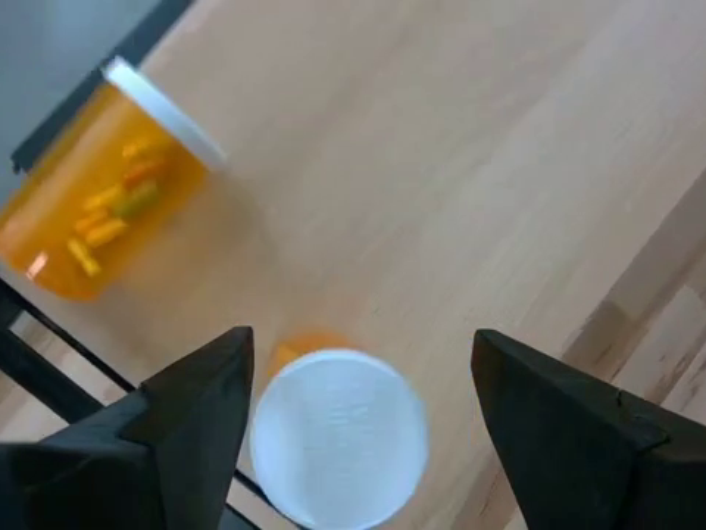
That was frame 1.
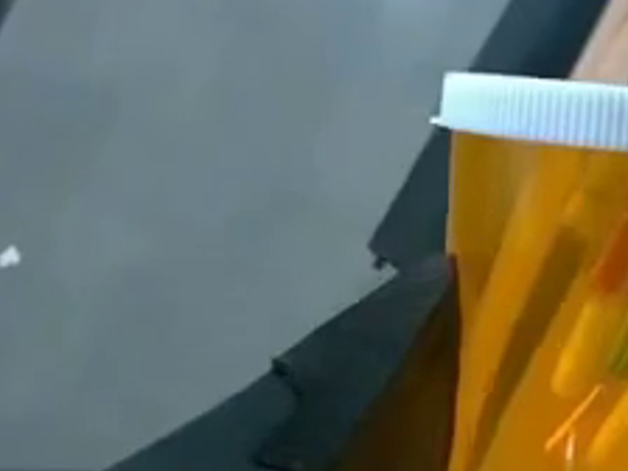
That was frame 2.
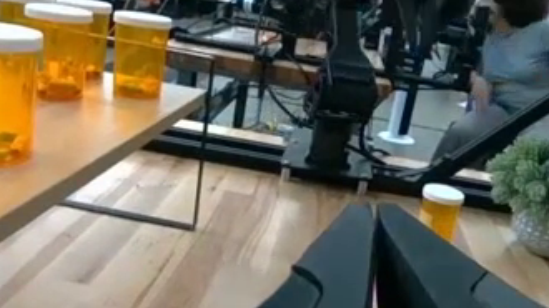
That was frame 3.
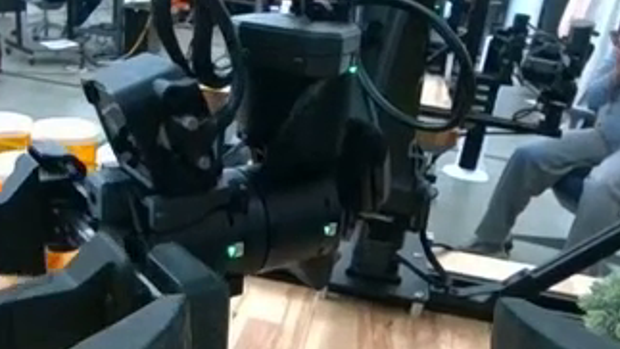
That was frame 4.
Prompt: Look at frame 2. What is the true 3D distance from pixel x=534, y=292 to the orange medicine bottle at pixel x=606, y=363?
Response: The distance is about 0.4 in.

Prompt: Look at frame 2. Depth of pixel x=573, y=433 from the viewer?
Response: I'd estimate 3.7 in.

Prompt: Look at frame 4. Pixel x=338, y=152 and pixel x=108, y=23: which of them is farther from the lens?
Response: It's pixel x=108, y=23.

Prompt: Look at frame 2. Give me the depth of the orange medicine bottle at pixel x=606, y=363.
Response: It's roughly 3.6 in from the lens.

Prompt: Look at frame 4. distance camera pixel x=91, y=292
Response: I'd say 8.6 in.

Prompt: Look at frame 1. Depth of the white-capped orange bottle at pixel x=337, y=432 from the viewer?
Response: About 3.8 in from the camera.

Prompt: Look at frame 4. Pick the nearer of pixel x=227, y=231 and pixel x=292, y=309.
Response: I'd say pixel x=227, y=231.

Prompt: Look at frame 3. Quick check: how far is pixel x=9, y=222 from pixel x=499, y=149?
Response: Approximately 24.9 in.

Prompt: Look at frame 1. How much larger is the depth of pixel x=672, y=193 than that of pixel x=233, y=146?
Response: That's about 1.2 in.

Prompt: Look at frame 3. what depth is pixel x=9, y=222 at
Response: About 9.8 in from the camera.

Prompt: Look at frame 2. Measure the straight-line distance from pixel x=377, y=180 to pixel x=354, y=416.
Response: That's roughly 46.5 in.

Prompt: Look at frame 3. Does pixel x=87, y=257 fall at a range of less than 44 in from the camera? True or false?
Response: true

